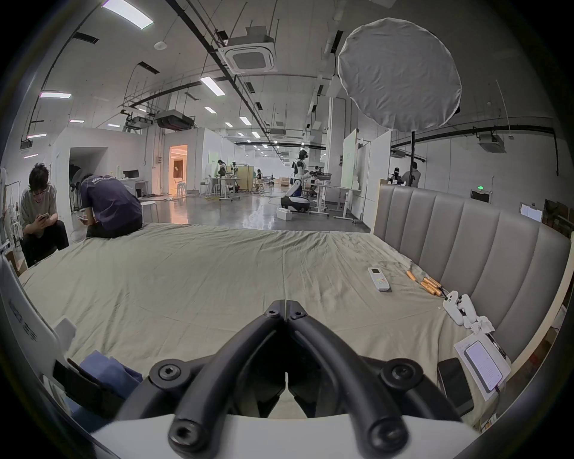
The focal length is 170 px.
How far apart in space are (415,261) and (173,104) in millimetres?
8650

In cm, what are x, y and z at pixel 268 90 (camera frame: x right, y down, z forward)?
(-80.1, -586.3, 552.4)

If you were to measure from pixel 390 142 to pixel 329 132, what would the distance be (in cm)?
398.3

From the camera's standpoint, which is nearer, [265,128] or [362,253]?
[362,253]

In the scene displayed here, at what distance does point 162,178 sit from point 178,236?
7.733 meters

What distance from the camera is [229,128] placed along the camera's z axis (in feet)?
22.474

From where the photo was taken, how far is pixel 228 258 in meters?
0.648

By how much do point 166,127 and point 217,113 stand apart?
7.860 ft

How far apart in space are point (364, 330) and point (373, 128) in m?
7.853

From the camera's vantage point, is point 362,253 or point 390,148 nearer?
point 362,253

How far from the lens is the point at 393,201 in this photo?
83.2 centimetres

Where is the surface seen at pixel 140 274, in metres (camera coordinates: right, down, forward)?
(-0.513, 0.158, 0.434)

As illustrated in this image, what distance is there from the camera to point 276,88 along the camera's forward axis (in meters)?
5.426

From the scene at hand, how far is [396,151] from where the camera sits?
7.494m

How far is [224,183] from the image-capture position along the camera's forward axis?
5.831 metres

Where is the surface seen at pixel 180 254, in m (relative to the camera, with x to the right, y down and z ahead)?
(-0.455, 0.104, 0.627)

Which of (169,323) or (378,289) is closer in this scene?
(169,323)

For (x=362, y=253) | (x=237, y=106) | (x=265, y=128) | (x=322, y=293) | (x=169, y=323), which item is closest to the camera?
(x=169, y=323)

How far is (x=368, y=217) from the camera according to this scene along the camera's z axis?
303.6cm

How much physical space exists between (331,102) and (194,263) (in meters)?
6.905

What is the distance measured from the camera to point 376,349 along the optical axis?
0.276m

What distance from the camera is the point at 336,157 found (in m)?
5.482

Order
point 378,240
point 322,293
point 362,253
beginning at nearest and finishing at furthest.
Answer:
1. point 322,293
2. point 362,253
3. point 378,240
